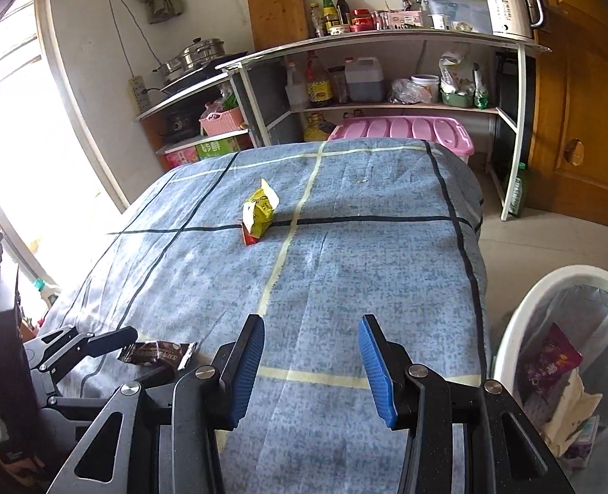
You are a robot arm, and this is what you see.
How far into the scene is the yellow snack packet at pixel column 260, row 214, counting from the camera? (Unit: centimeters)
26.1 cm

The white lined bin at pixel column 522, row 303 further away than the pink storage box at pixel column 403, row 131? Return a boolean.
false

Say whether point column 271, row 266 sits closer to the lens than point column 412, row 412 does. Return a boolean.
false

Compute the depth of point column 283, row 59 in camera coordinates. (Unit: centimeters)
106.3 cm

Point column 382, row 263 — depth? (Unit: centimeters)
20.1 cm

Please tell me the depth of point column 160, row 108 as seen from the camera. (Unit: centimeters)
102.3 cm

